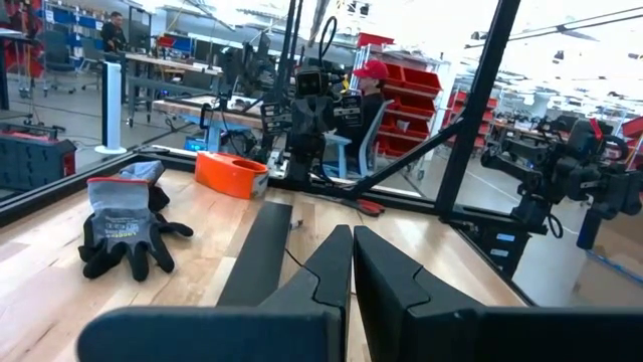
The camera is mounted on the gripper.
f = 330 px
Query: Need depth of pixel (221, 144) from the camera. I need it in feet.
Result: About 7.6ft from the camera.
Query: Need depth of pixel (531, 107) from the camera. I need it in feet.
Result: About 13.8ft from the camera.
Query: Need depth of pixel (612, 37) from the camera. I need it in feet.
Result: About 12.0ft from the camera.
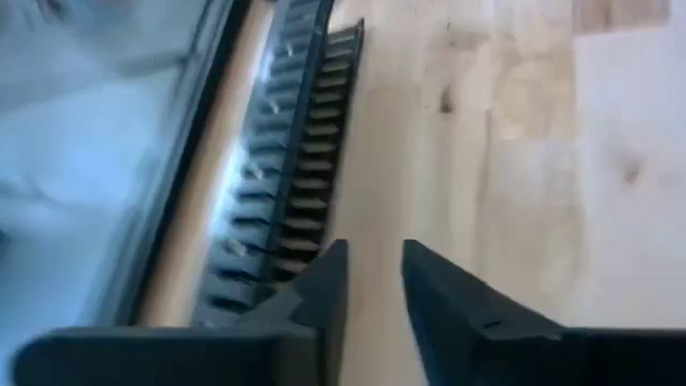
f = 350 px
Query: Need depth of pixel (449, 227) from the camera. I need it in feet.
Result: About 0.6ft from the camera.
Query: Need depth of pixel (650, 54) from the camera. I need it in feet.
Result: About 0.6ft from the camera.
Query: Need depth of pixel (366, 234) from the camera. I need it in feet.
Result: About 0.7ft from the camera.
